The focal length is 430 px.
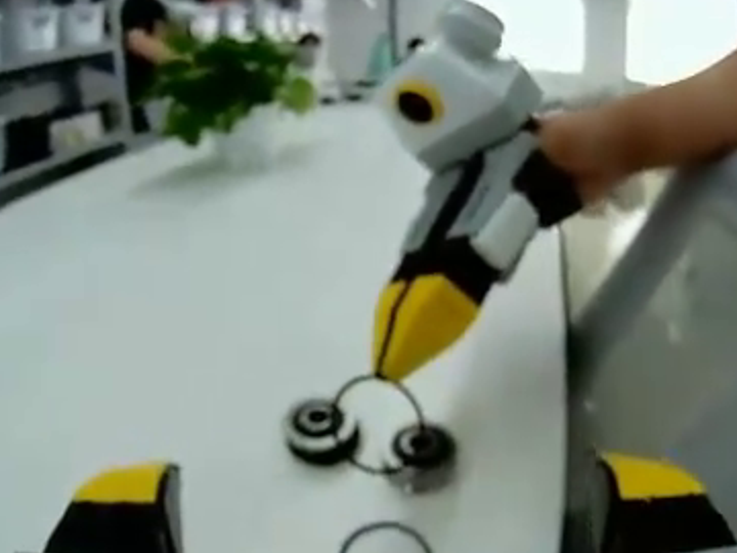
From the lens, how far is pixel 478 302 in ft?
0.597

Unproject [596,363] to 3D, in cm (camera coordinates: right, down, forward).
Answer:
(17.5, 6.8, 29.7)

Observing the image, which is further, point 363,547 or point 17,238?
point 17,238

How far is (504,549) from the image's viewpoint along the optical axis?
0.174 metres

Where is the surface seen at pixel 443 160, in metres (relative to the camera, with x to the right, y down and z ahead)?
(0.042, -0.065, 0.235)

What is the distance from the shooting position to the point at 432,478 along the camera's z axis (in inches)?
8.11

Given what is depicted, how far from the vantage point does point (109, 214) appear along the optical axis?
26.15 inches

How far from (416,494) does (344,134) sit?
104.8cm

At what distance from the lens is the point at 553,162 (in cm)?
21.8

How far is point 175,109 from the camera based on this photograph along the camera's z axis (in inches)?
30.20

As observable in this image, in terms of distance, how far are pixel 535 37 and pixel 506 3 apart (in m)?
0.503

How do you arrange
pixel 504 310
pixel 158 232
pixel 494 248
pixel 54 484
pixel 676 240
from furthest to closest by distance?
1. pixel 158 232
2. pixel 504 310
3. pixel 676 240
4. pixel 54 484
5. pixel 494 248

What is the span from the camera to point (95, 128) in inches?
82.00

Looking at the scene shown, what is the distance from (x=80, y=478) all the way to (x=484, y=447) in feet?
0.824

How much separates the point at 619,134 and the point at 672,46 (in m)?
4.956

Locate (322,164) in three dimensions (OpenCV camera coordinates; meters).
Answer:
(-0.091, -0.218, 0.828)

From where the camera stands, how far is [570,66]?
3.874 meters

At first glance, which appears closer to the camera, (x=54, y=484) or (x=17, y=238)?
(x=54, y=484)

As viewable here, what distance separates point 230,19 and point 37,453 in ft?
11.603

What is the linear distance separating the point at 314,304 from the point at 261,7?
11.482ft

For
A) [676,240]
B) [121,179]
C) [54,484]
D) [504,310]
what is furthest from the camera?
[121,179]

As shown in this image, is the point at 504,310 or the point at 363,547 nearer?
the point at 363,547

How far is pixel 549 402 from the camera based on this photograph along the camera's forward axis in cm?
26.1
